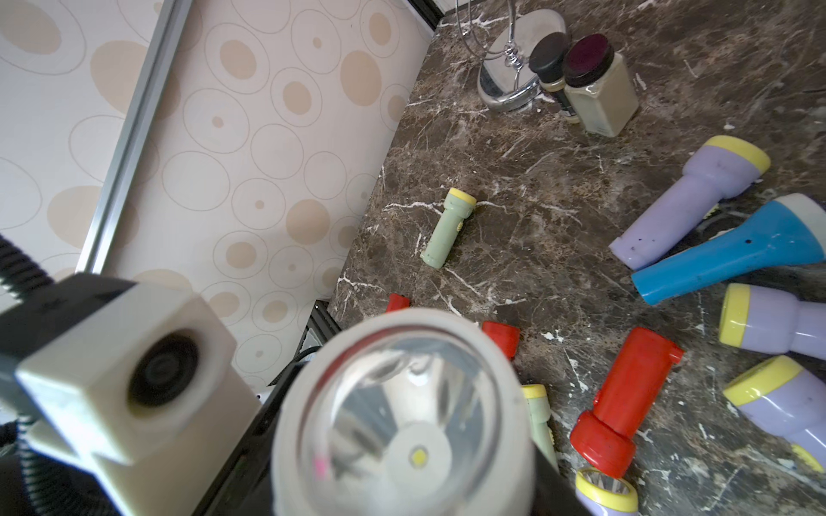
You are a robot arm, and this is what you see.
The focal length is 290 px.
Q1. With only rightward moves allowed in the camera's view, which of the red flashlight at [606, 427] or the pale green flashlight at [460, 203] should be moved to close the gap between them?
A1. the pale green flashlight

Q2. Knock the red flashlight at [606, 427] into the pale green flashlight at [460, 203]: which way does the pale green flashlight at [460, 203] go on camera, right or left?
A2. left

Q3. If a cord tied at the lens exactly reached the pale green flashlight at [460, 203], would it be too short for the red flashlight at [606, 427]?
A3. no

